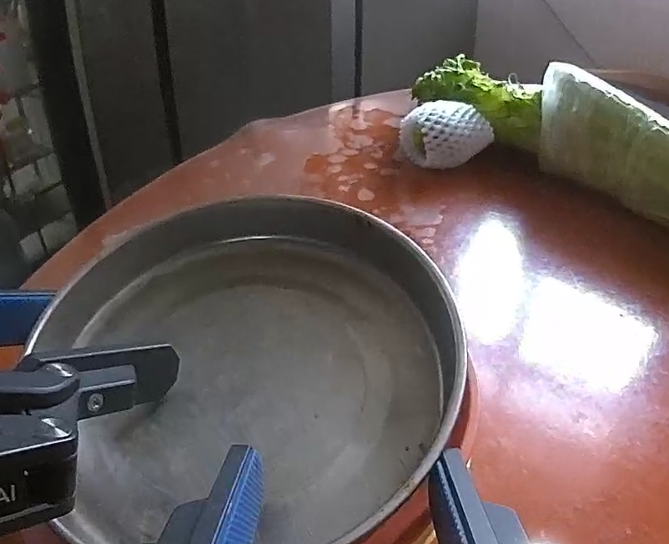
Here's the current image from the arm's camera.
The surface at column 17, row 145 is how far from the surface at column 75, row 75? Roughly is fine. Don't use digits.
Thirty centimetres
What's the range from the camera to the surface at column 17, row 145? Roughly is fine. Don't use digits.
One hundred thirty-seven centimetres
Next, the distance between the surface at column 661, row 392 and the surface at column 222, row 270. Roughly is fine. Don't use digits.
Twenty centimetres
